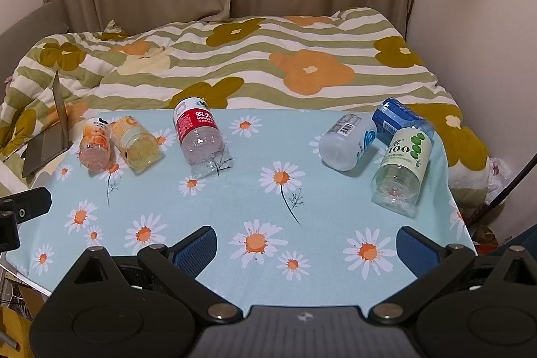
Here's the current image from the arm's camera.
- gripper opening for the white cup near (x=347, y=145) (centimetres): 6
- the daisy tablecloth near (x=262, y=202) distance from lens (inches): 14
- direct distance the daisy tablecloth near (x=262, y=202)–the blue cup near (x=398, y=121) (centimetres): 23
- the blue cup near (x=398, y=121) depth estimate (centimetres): 39
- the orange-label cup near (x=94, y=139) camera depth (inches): 14
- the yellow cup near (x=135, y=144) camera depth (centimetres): 35
